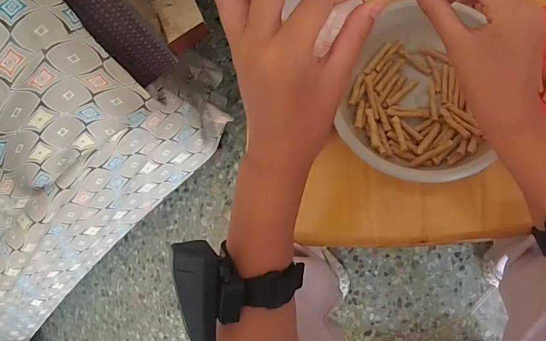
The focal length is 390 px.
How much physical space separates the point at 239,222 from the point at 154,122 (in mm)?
445

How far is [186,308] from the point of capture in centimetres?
24.9

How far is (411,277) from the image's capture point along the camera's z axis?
77.1 centimetres

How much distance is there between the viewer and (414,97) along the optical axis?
404mm

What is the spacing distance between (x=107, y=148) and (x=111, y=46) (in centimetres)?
24.3

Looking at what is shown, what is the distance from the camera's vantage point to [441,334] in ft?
2.39

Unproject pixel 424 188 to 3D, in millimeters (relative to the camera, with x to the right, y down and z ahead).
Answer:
(154, 18, 377)

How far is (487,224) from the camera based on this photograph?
1.189 feet

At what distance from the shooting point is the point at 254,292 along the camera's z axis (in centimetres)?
25.6

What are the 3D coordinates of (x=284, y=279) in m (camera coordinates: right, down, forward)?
(0.006, 0.078, 0.275)

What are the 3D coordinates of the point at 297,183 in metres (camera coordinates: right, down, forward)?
(0.017, 0.009, 0.265)

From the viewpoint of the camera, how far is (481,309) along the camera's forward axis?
0.71m

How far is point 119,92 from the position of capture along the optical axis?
0.47 metres

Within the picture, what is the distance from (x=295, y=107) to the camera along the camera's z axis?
0.756 feet
